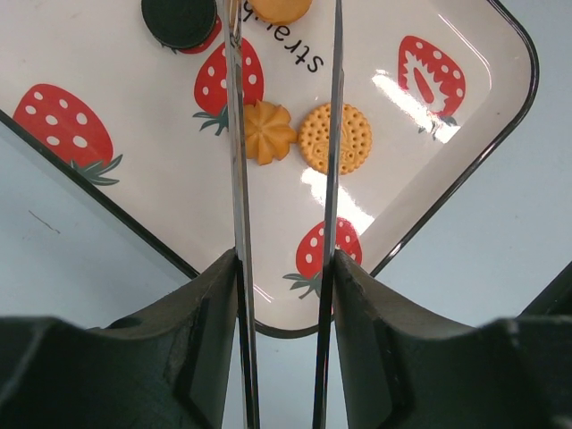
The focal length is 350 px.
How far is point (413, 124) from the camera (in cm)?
24.0
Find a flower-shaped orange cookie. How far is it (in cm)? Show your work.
Position in the image: (269, 133)
Opposite edges: (269, 103), (271, 160)
Size in pixels = √((271 - 269)² + (160 - 103)²) = 57 px
Actual size ≈ 3.7 cm
Depth = focal length × actual size / size in pixels = 350 × 3.7 / 57 = 22.7 cm
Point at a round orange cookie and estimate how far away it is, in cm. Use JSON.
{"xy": [313, 136], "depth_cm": 22.9}
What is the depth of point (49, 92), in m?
0.229
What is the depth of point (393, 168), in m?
0.244
